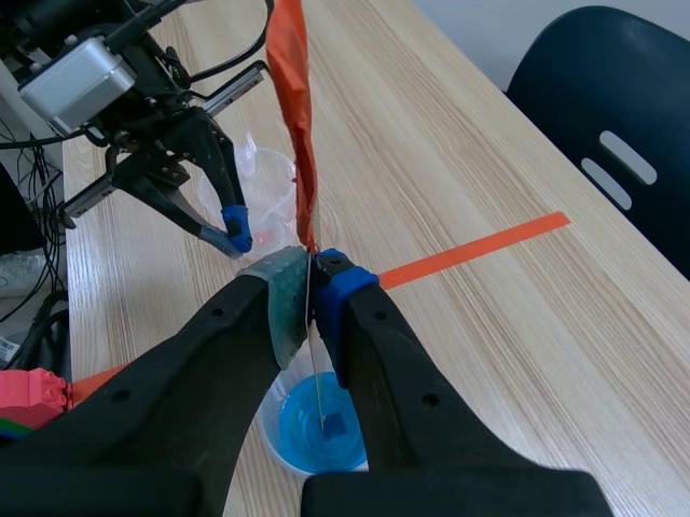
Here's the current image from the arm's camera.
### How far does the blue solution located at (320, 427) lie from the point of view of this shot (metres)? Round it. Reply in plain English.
Looking through the camera, the blue solution located at (320, 427) is about 0.35 metres away.

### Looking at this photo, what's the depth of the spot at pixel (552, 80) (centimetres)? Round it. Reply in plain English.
The distance between the lens and the spot at pixel (552, 80) is 68 centimetres.

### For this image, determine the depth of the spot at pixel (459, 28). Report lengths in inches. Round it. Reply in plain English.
The spot at pixel (459, 28) has a depth from the camera of 36 inches.

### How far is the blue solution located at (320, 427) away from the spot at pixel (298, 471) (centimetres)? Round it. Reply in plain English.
The straight-line distance between the blue solution located at (320, 427) and the spot at pixel (298, 471) is 4 centimetres.

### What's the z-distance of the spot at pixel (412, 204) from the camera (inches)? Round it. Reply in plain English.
Looking through the camera, the spot at pixel (412, 204) is about 19 inches away.

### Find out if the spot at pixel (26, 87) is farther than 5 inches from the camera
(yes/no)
Yes.

